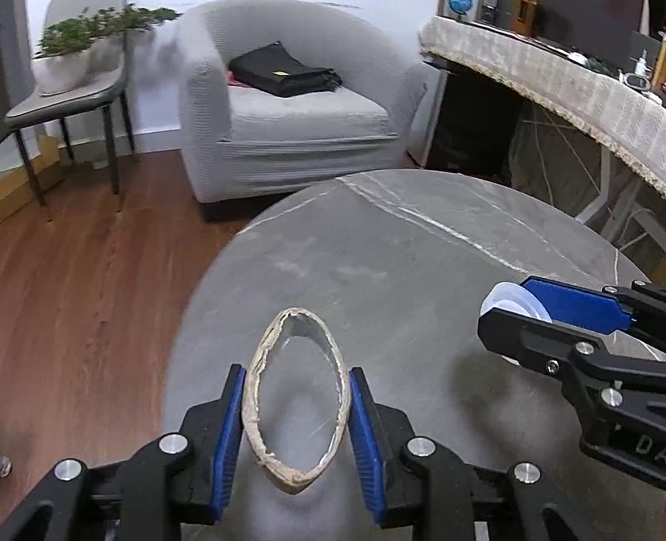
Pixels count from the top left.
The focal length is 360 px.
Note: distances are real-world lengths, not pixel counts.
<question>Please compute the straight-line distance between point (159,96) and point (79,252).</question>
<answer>77.9 cm</answer>
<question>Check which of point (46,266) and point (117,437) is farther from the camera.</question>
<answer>Point (46,266)</answer>
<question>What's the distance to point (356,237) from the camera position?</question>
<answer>26.7 cm</answer>
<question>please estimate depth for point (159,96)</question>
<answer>128.2 cm</answer>
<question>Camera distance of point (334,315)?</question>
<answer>21.1 cm</answer>
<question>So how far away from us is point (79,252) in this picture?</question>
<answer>91.9 cm</answer>
